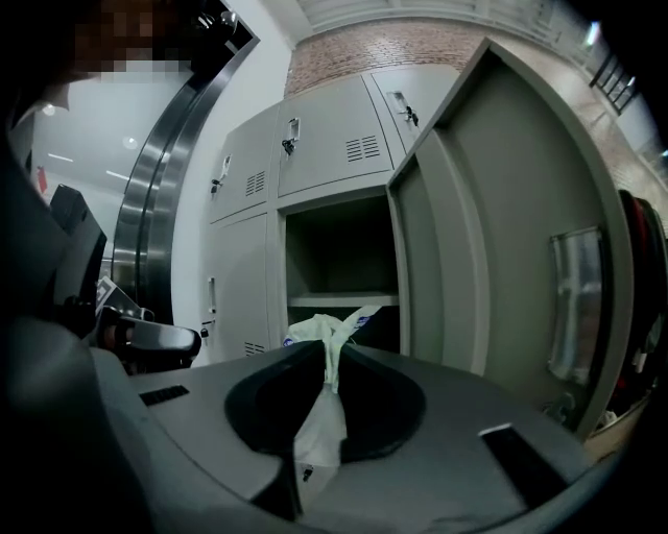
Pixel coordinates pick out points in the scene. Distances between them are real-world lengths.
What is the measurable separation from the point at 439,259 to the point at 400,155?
23.6 centimetres

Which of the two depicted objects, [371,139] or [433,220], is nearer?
[433,220]

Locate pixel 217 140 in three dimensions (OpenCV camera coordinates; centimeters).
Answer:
(-51.4, -55.8, 49.6)

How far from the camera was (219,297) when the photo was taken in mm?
397

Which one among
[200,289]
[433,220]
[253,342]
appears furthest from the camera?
[200,289]

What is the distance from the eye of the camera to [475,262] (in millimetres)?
111

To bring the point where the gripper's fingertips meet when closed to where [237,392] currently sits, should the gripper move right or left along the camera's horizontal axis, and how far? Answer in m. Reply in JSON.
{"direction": "left", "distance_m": 0.027}

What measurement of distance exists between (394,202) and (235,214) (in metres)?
0.42

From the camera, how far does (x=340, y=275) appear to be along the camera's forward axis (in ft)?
2.33

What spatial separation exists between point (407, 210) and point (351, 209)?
0.17m

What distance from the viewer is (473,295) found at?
0.11 m

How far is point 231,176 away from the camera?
1.420 ft

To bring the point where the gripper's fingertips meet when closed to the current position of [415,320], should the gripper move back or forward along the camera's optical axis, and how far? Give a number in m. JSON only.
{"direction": "forward", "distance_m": 0.126}

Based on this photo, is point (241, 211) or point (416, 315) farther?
point (241, 211)

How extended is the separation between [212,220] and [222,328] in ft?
1.14

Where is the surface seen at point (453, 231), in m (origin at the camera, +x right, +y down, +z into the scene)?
(0.120, -0.034, 0.133)

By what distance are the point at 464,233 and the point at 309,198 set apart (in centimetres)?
29.1

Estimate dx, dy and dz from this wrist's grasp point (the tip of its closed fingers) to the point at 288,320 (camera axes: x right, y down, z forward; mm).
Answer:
(-100, 81, 253)

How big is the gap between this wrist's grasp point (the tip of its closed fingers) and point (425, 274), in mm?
171

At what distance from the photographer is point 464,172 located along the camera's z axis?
0.12 metres

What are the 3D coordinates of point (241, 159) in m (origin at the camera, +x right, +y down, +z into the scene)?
(-0.306, -0.356, 0.426)

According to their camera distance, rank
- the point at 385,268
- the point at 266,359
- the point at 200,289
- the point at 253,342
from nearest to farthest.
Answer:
the point at 266,359 < the point at 253,342 < the point at 200,289 < the point at 385,268

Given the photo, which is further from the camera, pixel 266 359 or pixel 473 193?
pixel 473 193

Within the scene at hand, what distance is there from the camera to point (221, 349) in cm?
38.6

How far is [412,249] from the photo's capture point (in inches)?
9.25

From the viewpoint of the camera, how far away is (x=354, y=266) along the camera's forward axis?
27.23 inches

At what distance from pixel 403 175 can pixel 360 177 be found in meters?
0.09
